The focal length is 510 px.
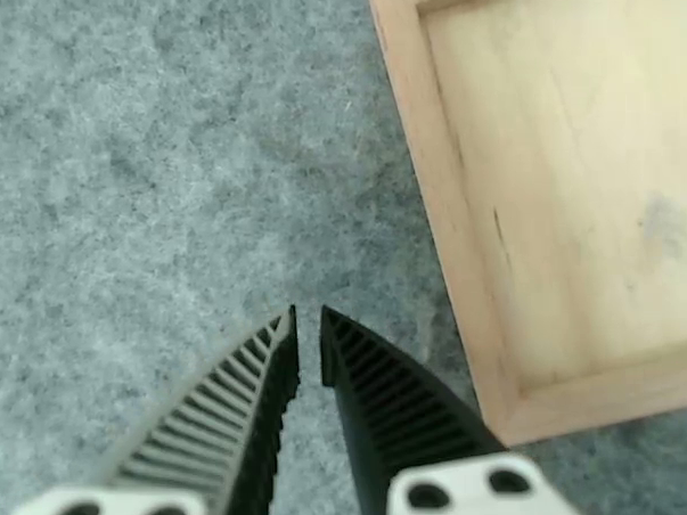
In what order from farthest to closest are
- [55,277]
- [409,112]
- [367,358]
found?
[55,277] > [409,112] > [367,358]

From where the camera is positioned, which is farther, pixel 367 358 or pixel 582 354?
pixel 582 354

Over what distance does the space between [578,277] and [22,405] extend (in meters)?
0.16

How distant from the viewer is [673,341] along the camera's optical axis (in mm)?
129

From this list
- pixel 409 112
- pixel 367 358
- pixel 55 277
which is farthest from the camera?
pixel 55 277

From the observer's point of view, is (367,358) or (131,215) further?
(131,215)

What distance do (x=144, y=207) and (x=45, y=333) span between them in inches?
1.87

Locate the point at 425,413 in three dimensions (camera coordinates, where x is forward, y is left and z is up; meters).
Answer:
(0.093, -0.015, -0.028)

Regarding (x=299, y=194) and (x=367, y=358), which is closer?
(x=367, y=358)

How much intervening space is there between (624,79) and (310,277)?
0.313 ft

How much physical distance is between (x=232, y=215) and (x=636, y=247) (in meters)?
0.11

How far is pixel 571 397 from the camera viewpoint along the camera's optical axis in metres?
0.13

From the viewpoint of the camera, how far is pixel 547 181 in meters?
0.13

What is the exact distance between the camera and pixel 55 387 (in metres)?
0.15

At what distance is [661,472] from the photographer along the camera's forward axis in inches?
5.28

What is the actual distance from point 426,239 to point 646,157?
5.8 centimetres

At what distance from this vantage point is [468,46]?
13.3cm

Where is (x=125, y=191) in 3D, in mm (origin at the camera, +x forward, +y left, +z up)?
(149, 62, 19)

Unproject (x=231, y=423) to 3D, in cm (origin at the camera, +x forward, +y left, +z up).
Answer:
(9.0, 1.9, -2.9)

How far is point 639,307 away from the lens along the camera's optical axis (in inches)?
5.13

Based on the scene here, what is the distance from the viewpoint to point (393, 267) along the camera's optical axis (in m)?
0.14

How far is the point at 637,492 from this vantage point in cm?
13.5
